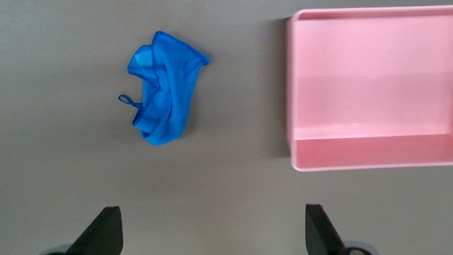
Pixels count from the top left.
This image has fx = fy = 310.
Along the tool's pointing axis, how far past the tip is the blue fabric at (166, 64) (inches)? Approx. 14.0 inches.
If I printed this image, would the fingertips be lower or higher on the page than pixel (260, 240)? Higher.
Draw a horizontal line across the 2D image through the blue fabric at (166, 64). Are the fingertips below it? Yes.
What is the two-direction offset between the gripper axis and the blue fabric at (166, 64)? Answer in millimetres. 96 millimetres to the left, 73 millimetres up.
